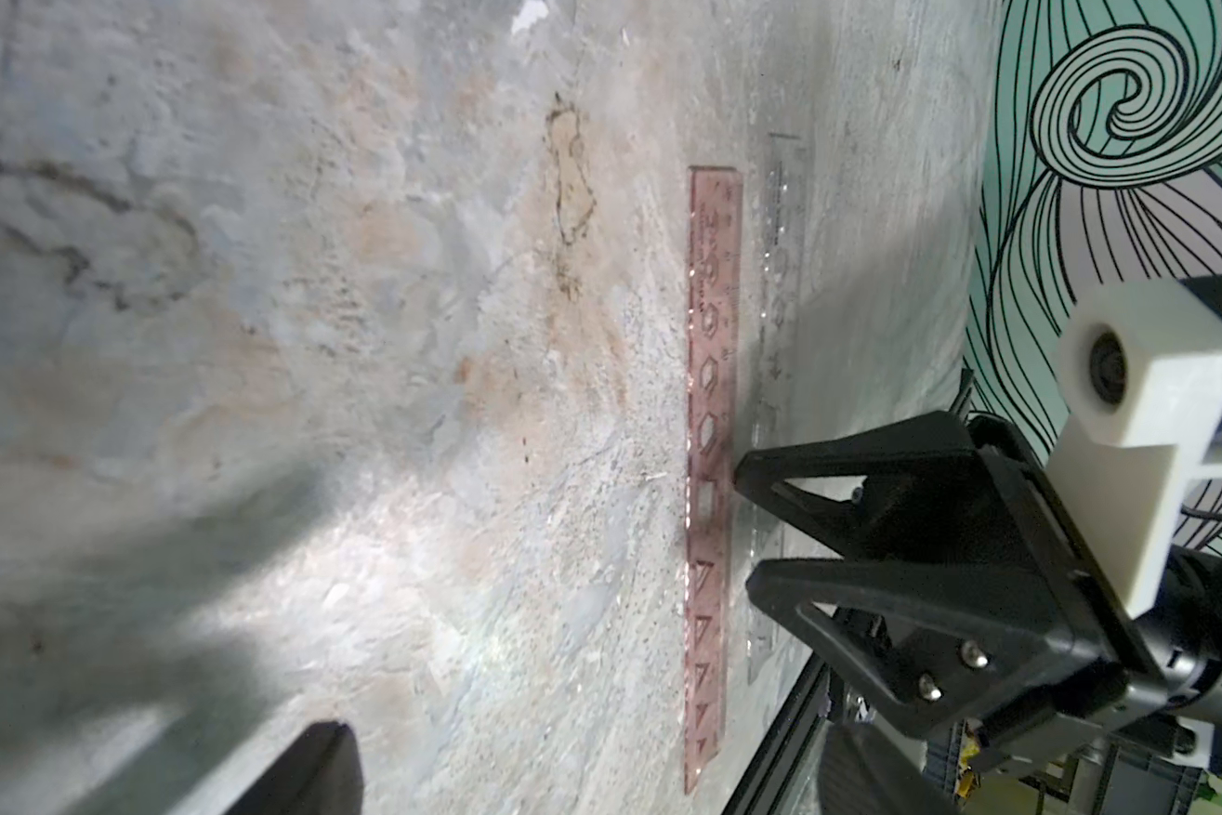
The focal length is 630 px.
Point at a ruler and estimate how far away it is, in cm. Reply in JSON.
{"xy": [716, 186], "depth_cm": 19.0}
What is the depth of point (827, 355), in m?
0.29
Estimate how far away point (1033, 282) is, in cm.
59.8
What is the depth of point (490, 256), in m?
0.12
